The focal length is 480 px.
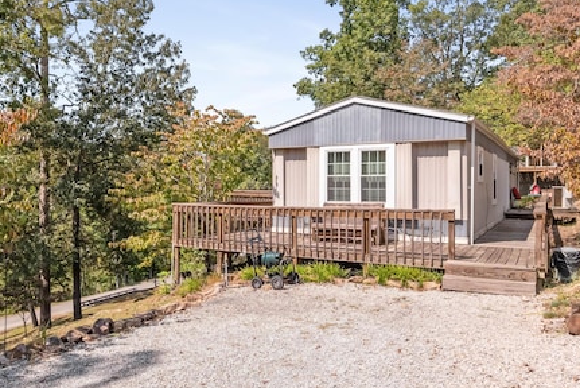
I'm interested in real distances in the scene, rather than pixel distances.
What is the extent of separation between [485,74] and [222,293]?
117 ft

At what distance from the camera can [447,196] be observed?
36.5ft

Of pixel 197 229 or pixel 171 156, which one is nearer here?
pixel 197 229

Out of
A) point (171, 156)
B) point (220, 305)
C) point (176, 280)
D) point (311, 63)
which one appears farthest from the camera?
point (311, 63)

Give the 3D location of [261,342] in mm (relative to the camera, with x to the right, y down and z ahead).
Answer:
(-368, 1912, 6012)

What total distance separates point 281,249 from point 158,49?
1289 centimetres

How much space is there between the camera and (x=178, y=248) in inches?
465

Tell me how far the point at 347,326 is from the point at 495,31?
37199mm

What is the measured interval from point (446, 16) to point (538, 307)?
3424 centimetres

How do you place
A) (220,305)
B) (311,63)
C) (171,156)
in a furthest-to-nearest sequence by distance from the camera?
(311,63) → (171,156) → (220,305)

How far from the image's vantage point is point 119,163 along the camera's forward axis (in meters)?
17.0

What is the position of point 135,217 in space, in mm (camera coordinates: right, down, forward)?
(-5027, 765, 15038)

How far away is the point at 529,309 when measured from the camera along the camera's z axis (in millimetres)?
7295

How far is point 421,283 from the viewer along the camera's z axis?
892cm

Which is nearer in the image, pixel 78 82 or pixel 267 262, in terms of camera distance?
pixel 267 262

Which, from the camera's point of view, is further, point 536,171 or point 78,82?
point 536,171

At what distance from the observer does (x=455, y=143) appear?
11.0 metres

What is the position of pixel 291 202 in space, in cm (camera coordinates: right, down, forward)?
(1, 24, 1277)

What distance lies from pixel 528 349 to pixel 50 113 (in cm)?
1493

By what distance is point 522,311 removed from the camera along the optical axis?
716 cm

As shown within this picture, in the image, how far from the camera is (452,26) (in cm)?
3966

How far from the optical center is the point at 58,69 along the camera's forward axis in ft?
55.5

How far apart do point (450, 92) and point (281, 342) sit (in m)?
31.3
